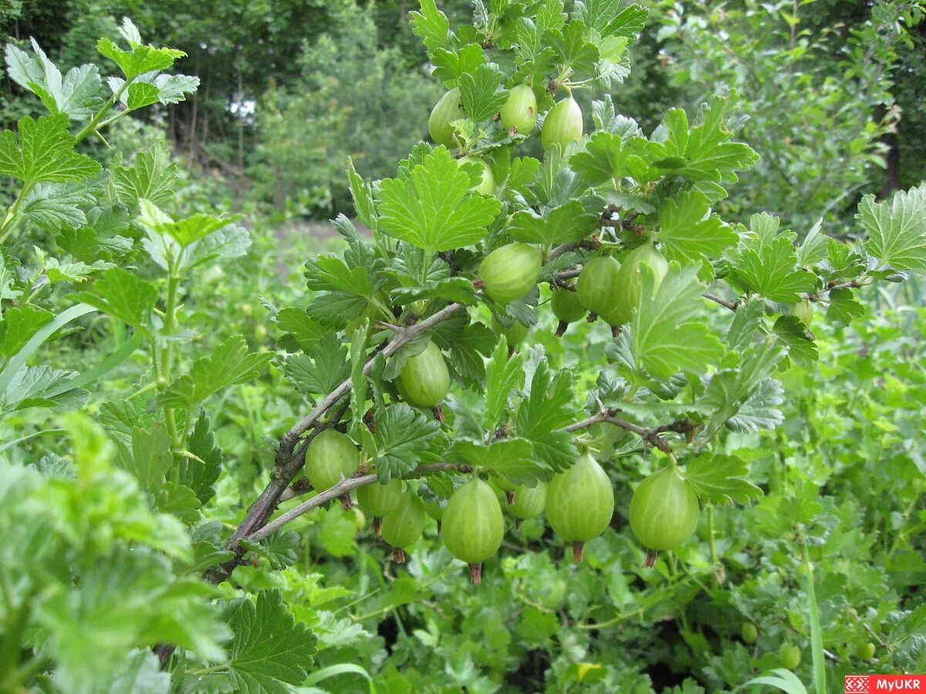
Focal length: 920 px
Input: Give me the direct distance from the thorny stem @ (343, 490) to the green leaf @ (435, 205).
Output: 7.6 cm
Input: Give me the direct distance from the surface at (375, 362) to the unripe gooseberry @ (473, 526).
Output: 4.9 cm
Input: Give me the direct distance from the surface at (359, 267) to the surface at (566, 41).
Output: 9.7 cm
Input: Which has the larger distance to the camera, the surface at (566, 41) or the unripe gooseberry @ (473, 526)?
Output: The surface at (566, 41)
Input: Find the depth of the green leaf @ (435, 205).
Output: 22.4 cm
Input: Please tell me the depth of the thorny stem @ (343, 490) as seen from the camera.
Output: 23.7 cm
